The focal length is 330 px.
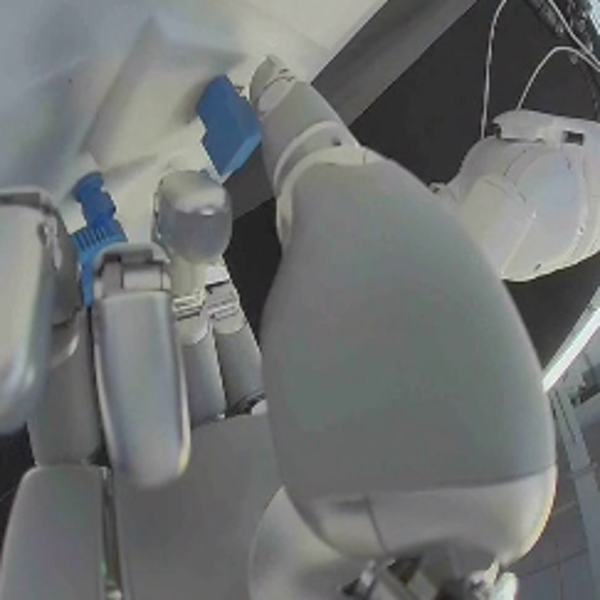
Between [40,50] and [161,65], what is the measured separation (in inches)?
1.63

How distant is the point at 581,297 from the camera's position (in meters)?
1.024

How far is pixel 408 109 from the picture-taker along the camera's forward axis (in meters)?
0.624

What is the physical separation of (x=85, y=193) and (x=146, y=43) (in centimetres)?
6.4

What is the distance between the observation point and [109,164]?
4.25 inches

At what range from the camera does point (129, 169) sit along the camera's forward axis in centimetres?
13.9

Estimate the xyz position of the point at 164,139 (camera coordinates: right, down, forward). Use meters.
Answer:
(-0.057, -0.053, 0.125)

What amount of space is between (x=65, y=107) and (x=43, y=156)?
19 millimetres

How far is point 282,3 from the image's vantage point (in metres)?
0.100

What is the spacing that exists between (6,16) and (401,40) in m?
0.381

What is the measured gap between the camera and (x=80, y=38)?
0.060 m

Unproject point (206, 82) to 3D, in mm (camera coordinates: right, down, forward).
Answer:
(-37, -68, 115)

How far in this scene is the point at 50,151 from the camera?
8.6 cm

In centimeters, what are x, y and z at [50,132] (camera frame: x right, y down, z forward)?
(-7.7, -3.8, 7.8)

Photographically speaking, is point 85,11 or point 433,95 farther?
point 433,95

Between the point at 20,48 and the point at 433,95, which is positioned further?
the point at 433,95

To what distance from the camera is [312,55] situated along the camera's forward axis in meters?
0.177

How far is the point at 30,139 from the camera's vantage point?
7.4 cm

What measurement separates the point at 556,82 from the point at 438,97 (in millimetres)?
265

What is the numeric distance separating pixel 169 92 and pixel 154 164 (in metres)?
0.059
